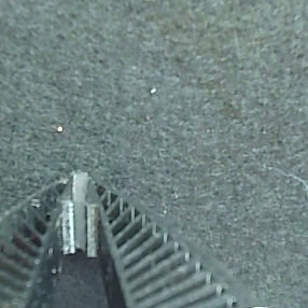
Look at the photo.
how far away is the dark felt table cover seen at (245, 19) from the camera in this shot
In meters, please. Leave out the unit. 0.152
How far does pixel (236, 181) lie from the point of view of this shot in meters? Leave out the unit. 0.159
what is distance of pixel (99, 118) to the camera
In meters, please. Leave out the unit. 0.149
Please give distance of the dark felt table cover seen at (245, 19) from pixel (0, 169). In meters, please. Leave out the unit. 0.089
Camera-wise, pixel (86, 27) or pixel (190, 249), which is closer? pixel (190, 249)
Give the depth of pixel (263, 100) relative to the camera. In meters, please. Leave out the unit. 0.156
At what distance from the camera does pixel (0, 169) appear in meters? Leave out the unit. 0.147
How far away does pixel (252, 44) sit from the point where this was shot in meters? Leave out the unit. 0.154
